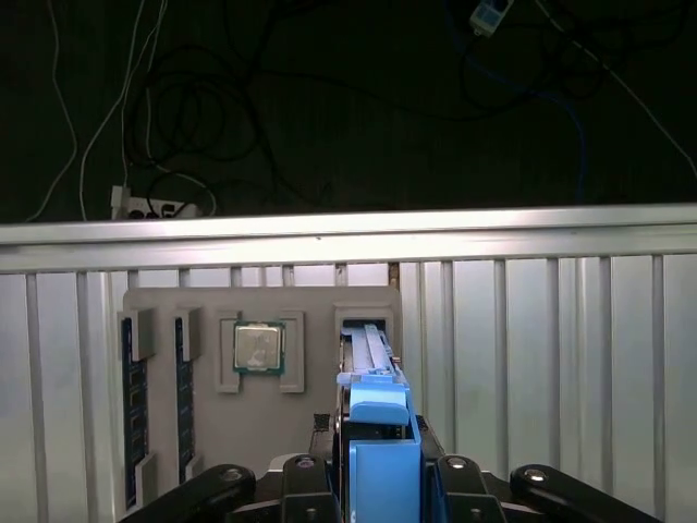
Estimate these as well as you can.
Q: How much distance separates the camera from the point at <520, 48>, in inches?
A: Roughly 45.2 inches from the viewpoint.
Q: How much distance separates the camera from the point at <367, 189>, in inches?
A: Roughly 45.7 inches from the viewpoint.
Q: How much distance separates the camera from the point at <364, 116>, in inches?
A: Roughly 45.5 inches from the viewpoint.
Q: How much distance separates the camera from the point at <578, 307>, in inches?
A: Roughly 12.8 inches from the viewpoint.
